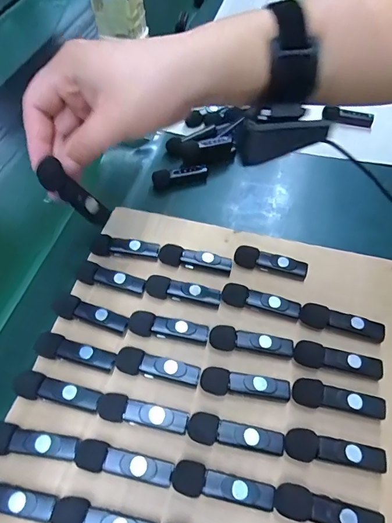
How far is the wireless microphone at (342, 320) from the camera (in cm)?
30.4
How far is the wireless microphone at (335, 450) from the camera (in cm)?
25.1
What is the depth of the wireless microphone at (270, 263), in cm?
33.6
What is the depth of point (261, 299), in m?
0.308
